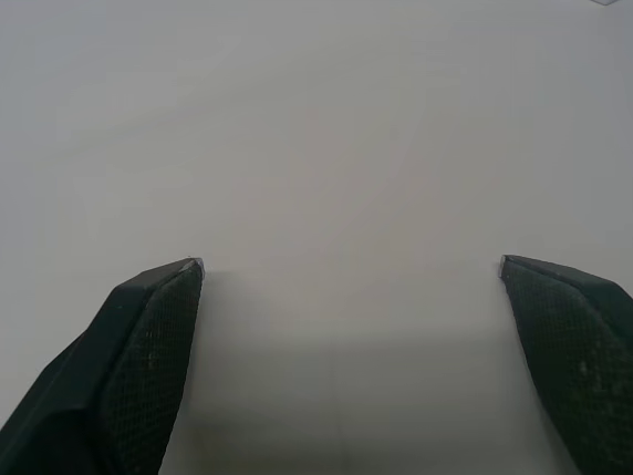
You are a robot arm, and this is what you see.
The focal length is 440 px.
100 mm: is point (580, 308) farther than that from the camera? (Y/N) N
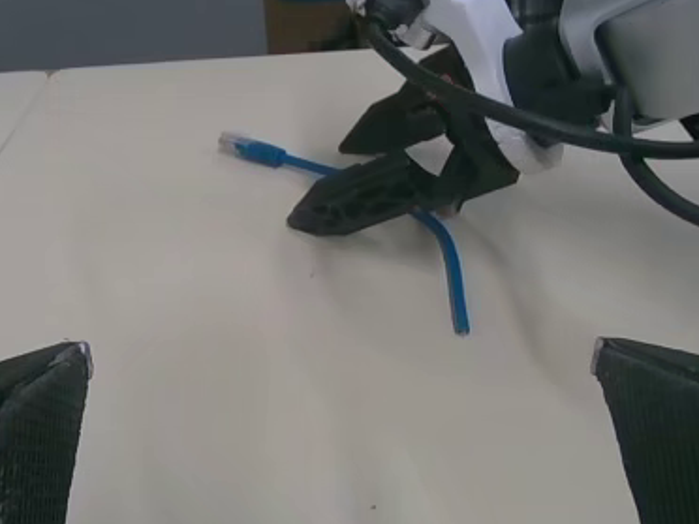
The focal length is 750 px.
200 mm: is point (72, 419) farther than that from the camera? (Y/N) N
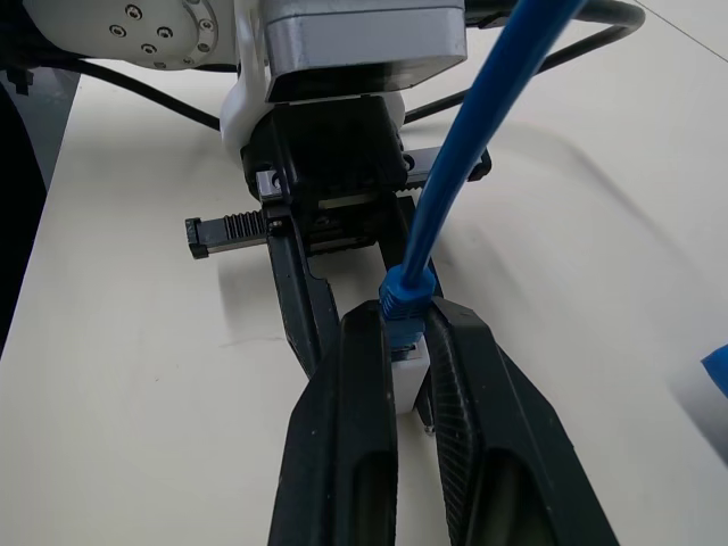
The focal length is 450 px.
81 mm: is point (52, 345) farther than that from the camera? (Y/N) Y
